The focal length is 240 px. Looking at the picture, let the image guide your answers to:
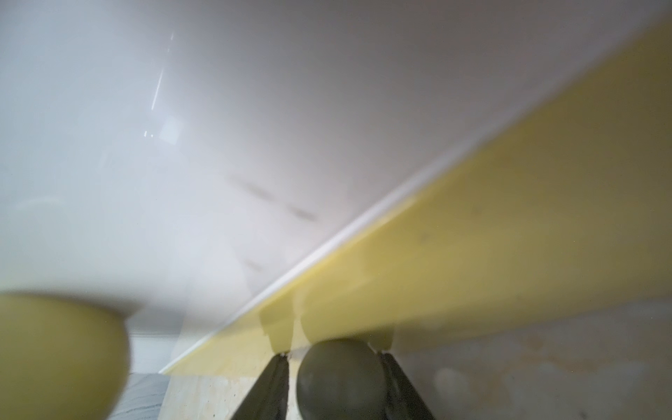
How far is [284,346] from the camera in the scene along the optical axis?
0.308 ft

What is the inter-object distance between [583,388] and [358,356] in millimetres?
56

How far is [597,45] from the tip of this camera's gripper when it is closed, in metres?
0.102

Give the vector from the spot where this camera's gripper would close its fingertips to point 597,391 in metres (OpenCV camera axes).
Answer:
(0.061, -0.014, -0.041)

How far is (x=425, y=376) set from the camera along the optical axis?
8.5cm

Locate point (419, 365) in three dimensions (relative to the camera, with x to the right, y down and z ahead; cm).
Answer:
(3.3, 5.0, 8.8)

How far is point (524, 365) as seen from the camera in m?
0.065

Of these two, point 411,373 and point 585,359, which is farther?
point 411,373

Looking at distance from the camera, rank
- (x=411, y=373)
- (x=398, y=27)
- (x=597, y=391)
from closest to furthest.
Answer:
(x=398, y=27) → (x=597, y=391) → (x=411, y=373)

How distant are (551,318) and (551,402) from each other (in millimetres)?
19

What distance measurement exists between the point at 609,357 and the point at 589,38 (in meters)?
0.067

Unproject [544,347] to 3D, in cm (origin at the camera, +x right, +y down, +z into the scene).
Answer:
(5.7, 3.1, 6.3)

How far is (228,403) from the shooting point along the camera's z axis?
8.48 inches

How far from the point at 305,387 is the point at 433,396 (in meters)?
0.045

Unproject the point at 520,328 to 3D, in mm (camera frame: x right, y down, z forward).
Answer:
(55, 29, 68)

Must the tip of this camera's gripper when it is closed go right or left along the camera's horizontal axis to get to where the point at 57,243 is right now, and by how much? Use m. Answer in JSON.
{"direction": "left", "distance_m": 0.050}

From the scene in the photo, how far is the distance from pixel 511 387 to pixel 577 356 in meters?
0.018

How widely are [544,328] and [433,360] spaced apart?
0.036 m

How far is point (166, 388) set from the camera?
0.496 meters

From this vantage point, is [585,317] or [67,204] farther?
[585,317]

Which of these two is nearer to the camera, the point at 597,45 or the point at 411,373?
the point at 597,45

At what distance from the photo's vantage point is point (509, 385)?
0.066 metres

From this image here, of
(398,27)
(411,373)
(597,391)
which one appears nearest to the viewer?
(398,27)

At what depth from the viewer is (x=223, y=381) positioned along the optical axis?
240mm

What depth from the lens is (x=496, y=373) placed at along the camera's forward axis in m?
0.069

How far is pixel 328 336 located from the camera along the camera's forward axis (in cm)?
8.2
